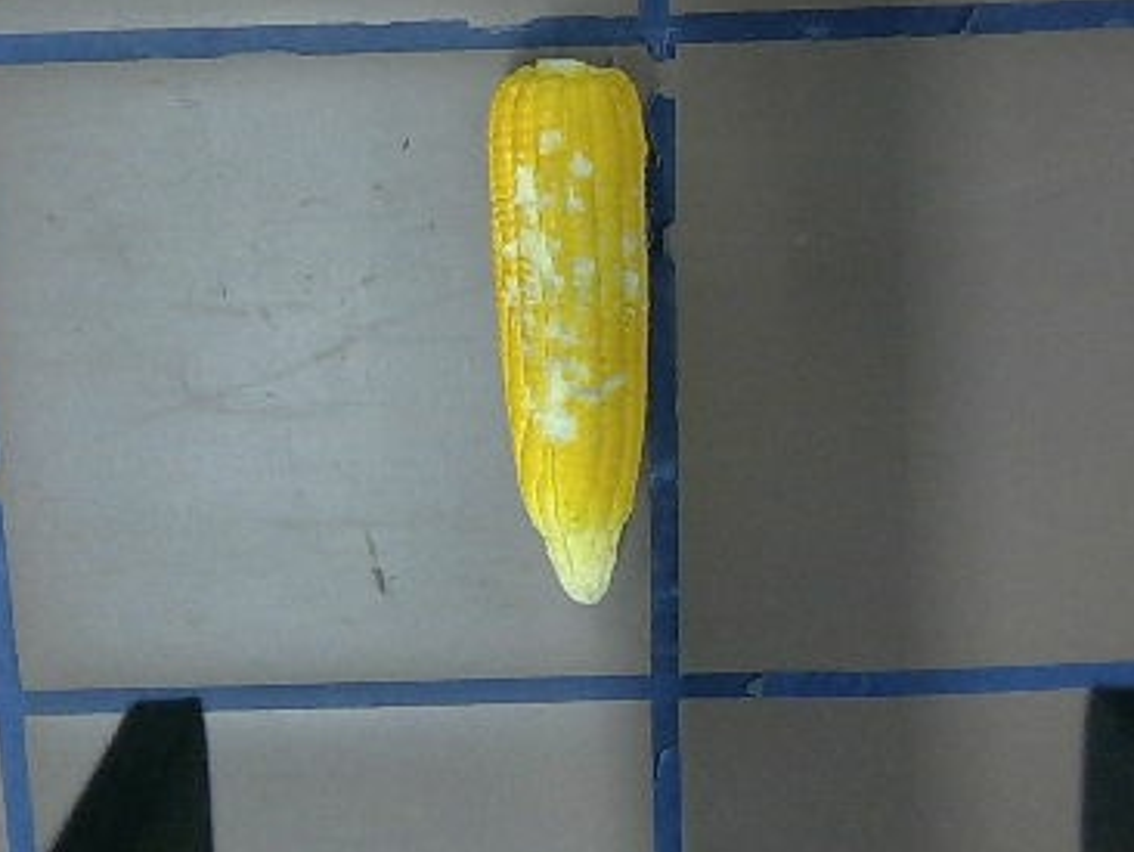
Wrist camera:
**Edge to edge, how wide is the corn?
[A] 8.6cm
[B] 2.4cm
[C] 4.6cm**
C

**Find the depth of the corn.
[A] 82.5cm
[B] 43.1cm**
B

**How long would the corn be if I held it up to a ruler?
[A] 16.8cm
[B] 8.6cm**
A

